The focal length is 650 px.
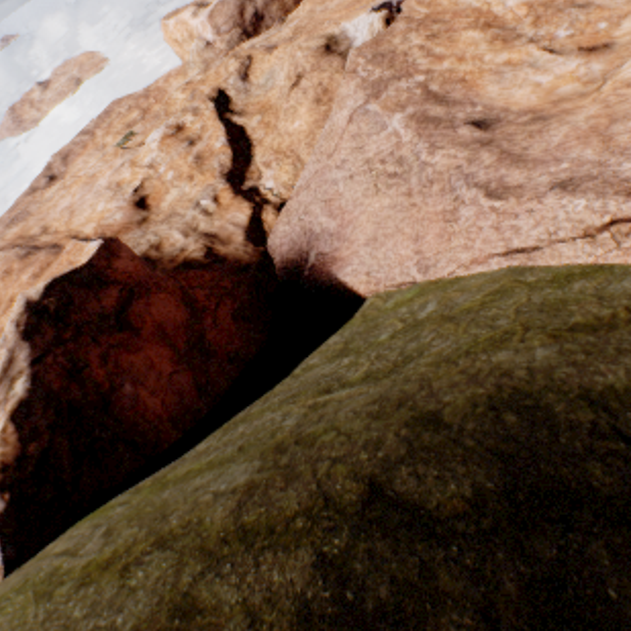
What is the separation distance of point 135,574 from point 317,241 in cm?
2204

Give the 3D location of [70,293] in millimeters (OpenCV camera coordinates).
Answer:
(-8523, -939, 22956)

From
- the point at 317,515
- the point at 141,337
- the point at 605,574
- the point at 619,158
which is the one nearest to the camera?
the point at 605,574

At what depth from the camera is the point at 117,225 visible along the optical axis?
139ft

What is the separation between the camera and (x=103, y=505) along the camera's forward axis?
1673cm

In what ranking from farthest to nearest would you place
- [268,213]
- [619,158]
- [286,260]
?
[268,213] → [286,260] → [619,158]

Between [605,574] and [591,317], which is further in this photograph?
[591,317]

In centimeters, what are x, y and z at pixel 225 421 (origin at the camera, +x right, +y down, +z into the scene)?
(-261, 286, 1994)

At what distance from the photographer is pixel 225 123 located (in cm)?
4463

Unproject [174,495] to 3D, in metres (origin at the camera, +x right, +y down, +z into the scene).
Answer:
(-2.81, 3.40, 13.98)

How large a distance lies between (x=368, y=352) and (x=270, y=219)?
1812 cm

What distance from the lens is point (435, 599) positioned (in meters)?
9.52

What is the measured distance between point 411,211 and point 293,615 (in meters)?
20.5

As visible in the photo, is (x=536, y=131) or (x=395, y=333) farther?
(x=536, y=131)

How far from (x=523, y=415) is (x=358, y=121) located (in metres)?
22.1

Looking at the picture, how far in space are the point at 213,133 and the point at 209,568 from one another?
3761 cm

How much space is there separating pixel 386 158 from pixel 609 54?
10471 mm

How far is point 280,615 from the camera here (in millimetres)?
9365

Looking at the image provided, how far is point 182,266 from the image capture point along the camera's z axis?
108 feet

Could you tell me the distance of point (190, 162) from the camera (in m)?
42.8

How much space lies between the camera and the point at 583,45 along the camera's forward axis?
2782 cm

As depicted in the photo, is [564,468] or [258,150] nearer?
[564,468]

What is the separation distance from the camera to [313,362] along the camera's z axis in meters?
22.8
